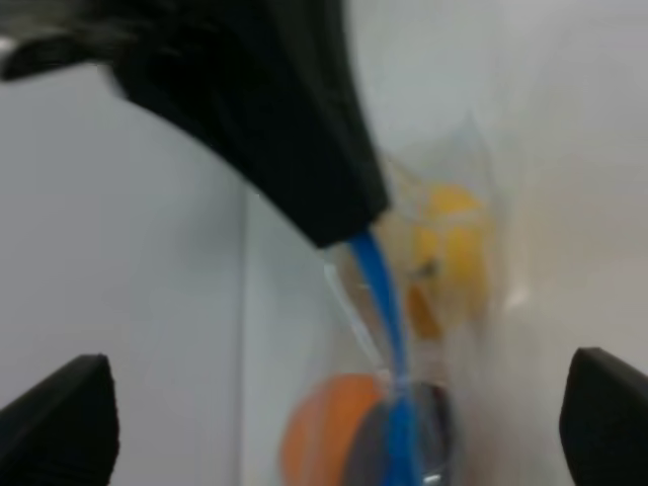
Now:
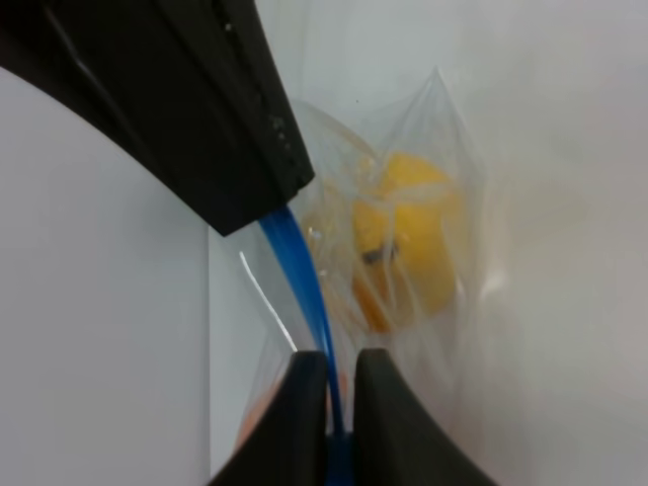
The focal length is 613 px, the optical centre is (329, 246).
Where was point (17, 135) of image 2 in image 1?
[79, 163]
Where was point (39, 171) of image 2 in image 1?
[99, 196]
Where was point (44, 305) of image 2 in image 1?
[102, 318]
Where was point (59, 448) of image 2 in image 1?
hidden
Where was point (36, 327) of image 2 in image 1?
[96, 338]
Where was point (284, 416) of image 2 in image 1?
on the gripper
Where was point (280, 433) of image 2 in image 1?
on the gripper
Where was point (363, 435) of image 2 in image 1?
on the gripper
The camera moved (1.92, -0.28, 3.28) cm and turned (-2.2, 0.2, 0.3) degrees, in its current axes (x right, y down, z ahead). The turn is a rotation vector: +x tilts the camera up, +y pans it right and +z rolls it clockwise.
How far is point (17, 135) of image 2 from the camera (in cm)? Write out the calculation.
In image 1: (79, 163)
Lens distortion: small
Without the rotation = (79, 163) rotated by (2.2, -0.2, -0.3) degrees = (75, 140)
Disparity in x = 75 - 17 = 58 px
Pixels from centre = 75 - 329 = -254 px
Depth = (focal length * move right - pixels from centre * move ahead) / disparity = (613 * 1.92 - (-254) * 3.28) / 58 = (1176.96 - (-833.12)) / 58 = 2010.08 / 58 = 34.7 cm
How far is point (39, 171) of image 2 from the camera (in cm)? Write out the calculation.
In image 1: (99, 196)
Lens distortion: small
Without the rotation = (99, 196) rotated by (2.2, -0.2, -0.3) degrees = (95, 173)
Disparity in x = 95 - 39 = 56 px
Pixels from centre = 95 - 329 = -234 px
Depth = (focal length * move right - pixels from centre * move ahead) / disparity = (613 * 1.92 - (-234) * 3.28) / 56 = (1176.96 - (-767.52)) / 56 = 1944.48 / 56 = 34.7 cm
